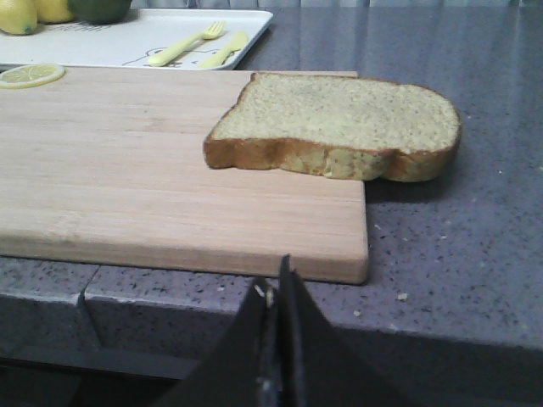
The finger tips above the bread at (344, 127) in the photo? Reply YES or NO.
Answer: NO.
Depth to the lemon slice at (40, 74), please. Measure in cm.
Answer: Approximately 38.4 cm.
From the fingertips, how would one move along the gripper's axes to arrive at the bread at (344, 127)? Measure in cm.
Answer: 4.0 cm right, 2.1 cm up and 14.7 cm forward.
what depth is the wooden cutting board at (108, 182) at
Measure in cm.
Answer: It's about 23.5 cm away.
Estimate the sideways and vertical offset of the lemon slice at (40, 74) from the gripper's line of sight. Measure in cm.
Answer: You'd go 21.3 cm left and 3.8 cm up.
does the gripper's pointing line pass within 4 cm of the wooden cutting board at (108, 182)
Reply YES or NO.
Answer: NO
